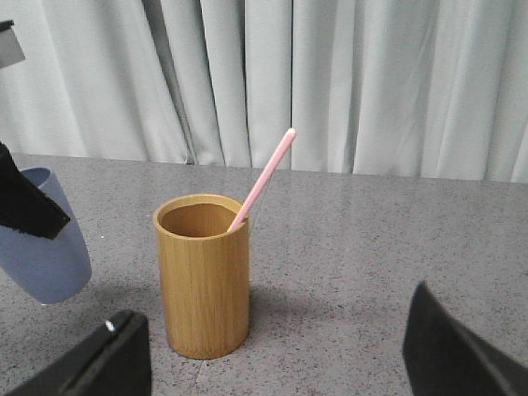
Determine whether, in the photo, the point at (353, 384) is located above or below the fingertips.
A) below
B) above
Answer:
A
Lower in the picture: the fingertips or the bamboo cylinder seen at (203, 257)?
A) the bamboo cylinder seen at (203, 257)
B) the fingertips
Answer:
B
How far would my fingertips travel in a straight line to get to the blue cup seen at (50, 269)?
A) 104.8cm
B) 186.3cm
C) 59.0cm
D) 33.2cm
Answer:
D
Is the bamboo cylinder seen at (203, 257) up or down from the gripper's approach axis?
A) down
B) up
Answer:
A
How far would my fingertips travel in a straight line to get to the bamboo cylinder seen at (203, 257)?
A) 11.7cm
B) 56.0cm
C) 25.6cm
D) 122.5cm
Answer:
C
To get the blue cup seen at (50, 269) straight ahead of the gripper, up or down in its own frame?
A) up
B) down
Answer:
B
